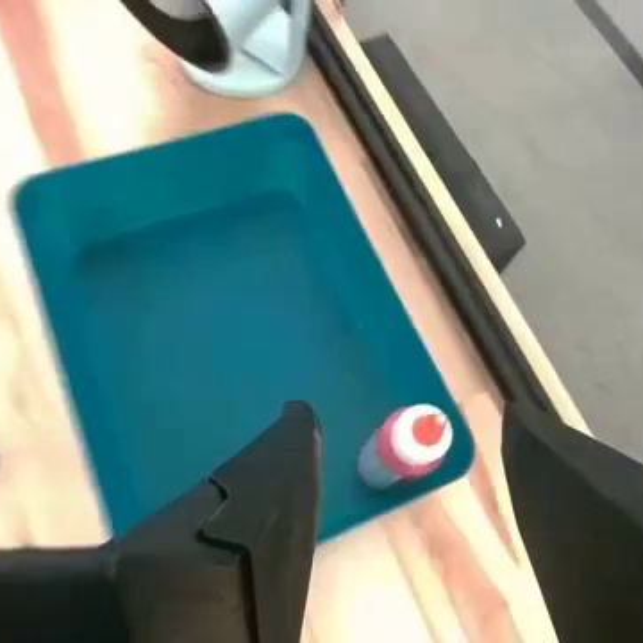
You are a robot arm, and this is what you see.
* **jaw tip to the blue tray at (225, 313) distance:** 0.307 meters
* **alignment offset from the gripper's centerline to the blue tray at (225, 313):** left by 0.101 meters and down by 0.077 meters
